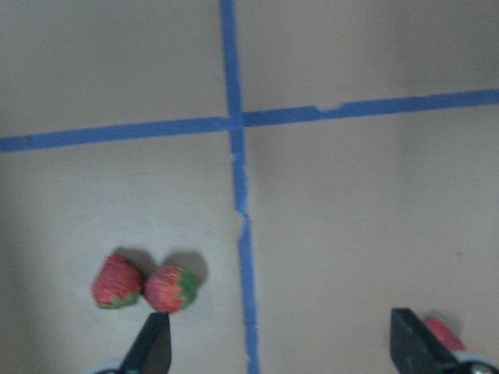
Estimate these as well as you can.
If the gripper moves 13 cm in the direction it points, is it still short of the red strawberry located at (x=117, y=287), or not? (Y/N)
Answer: N
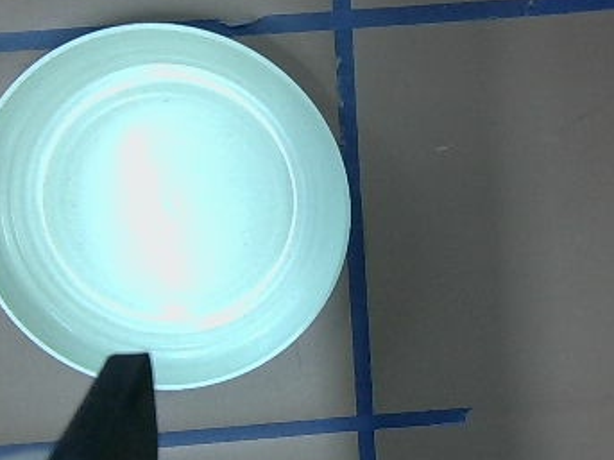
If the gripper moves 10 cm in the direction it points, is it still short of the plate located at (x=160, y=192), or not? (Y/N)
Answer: Y
